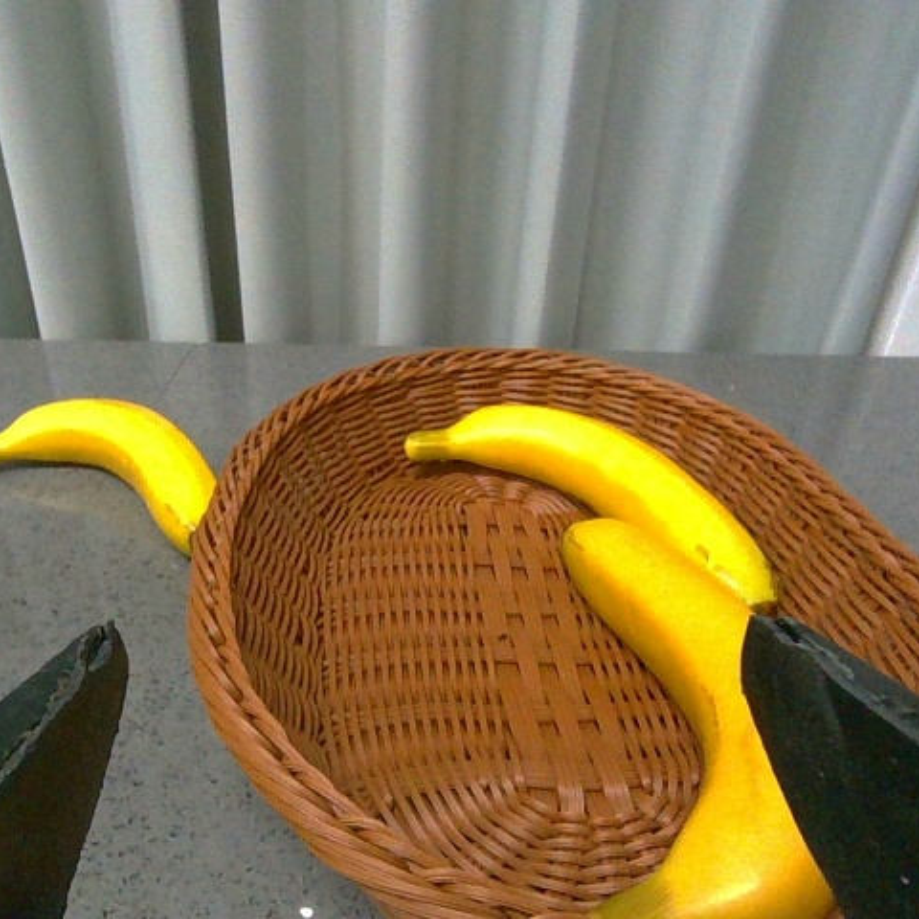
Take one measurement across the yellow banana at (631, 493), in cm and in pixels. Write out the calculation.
True size: about 16.1 cm
Endpoints: (460, 420), (759, 549)
Size in pixels = sqrt((759 - 460)^2 + (549 - 420)^2) = 326 px
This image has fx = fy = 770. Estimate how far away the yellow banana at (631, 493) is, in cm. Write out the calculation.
Depth = focal length * true size / size in pixels = 770 * 16.1 / 326 = 38.0 cm
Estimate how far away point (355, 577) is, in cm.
34.6
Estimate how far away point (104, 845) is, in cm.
24.5
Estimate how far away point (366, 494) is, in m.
0.402
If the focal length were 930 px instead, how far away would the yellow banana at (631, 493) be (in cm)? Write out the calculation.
Depth = focal length * true size / size in pixels = 930 * 16.1 / 326 = 45.9 cm
